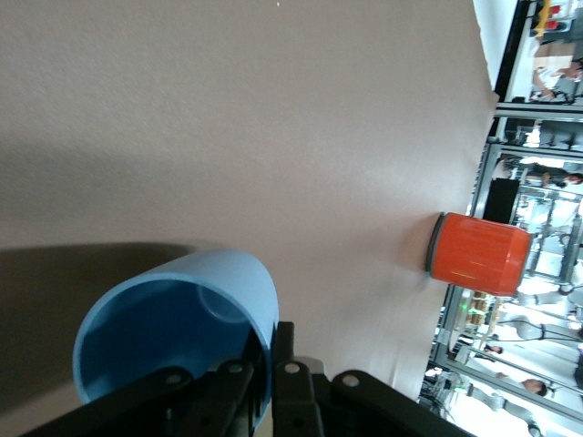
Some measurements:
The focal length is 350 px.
[request] I'd like the distance from the camera to the surface at (332,97). (in m)
[reply] 0.340 m
[request] Along the viewing direction, how far away is the cup located at (182,314)? (in m)
[reply] 0.207 m
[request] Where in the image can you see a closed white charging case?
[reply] not in this picture
